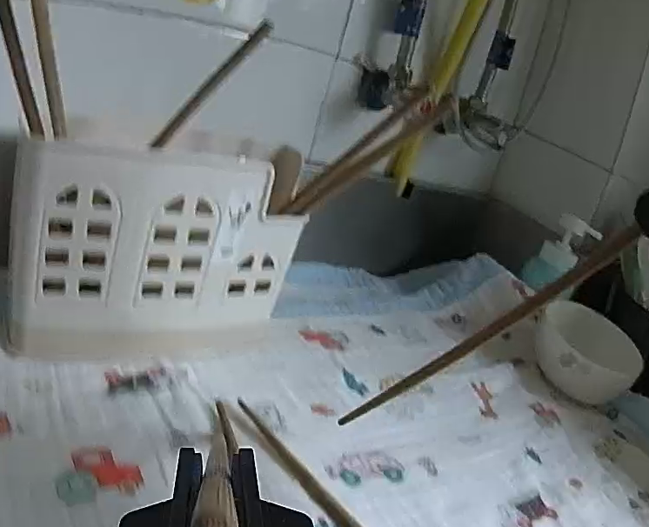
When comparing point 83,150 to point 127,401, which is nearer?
point 83,150

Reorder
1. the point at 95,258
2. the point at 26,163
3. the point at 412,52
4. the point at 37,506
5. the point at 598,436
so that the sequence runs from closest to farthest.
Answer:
the point at 37,506 → the point at 26,163 → the point at 95,258 → the point at 598,436 → the point at 412,52

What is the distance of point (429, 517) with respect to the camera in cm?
29.0

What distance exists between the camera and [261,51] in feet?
1.485

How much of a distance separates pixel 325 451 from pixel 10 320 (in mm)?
216

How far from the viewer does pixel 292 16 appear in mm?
454

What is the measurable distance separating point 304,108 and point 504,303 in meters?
0.300

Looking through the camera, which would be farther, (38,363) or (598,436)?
(598,436)

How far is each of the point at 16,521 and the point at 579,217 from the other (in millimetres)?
676

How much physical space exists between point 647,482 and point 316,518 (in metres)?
0.349

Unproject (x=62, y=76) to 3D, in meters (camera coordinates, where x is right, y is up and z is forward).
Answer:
(-0.192, 0.150, 0.359)

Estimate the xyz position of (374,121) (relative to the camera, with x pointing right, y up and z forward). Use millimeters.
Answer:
(57, 153, 566)

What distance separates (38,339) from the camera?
11.64 inches

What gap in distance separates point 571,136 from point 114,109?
55.4 cm

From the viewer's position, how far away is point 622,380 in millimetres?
469

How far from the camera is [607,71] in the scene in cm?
59.4

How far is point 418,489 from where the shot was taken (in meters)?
0.312

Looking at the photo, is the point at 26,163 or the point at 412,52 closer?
the point at 26,163

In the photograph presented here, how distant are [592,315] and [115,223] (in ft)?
1.691

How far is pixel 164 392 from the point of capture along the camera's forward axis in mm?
312

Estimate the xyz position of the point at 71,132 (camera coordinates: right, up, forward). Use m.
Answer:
(-0.155, 0.087, 0.305)

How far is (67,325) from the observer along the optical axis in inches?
11.86

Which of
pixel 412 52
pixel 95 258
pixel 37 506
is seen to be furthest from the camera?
pixel 412 52
